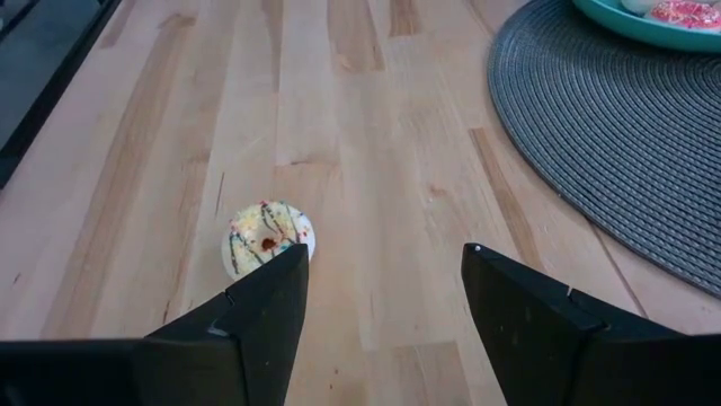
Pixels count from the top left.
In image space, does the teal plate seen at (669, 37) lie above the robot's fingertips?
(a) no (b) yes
(b) yes

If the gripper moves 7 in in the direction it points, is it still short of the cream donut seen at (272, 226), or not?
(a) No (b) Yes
(a) No

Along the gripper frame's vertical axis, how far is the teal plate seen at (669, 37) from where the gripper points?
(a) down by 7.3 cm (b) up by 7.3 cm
(b) up by 7.3 cm

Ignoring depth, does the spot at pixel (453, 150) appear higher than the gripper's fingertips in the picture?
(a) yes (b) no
(a) yes

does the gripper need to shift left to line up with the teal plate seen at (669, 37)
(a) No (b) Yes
(a) No

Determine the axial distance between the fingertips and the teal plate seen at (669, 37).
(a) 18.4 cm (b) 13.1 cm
(a) 18.4 cm

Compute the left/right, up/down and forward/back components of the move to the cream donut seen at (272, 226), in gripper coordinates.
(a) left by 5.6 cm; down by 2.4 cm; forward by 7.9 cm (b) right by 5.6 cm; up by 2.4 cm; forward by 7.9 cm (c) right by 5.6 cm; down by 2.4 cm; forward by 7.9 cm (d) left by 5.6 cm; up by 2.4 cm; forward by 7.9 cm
(a) left by 5.6 cm; down by 2.4 cm; forward by 7.9 cm

